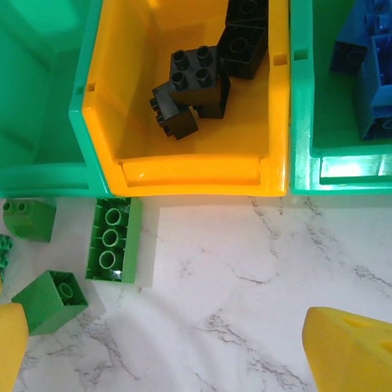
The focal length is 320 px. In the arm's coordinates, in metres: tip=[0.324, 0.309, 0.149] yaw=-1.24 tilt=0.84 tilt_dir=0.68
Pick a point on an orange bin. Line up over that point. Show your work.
Orange bin: at (188, 175)
Spot straight below the gripper: (238, 317)
Error right in the image: about -0.020 m
Error up in the image: about 0.086 m
Image right, in the arm's axes = (cos(yaw), sin(yaw)) = (cos(-1.24), sin(-1.24)) = (0.325, -0.946)
Image up, in the arm's axes = (-sin(yaw), cos(yaw)) = (0.946, 0.325)
Move = error right * image right + error up * image up = -0.020 * (0.325, -0.946) + 0.086 * (0.946, 0.325) = (0.075, 0.047) m
New position = tip + move = (0.324, 0.309) + (0.075, 0.047) = (0.399, 0.356) m
Length of the move = sqrt(0.075^2 + 0.047^2) = 0.089 m
Lined up already (within 0.02 m)? 0.089 >= 0.02, so no
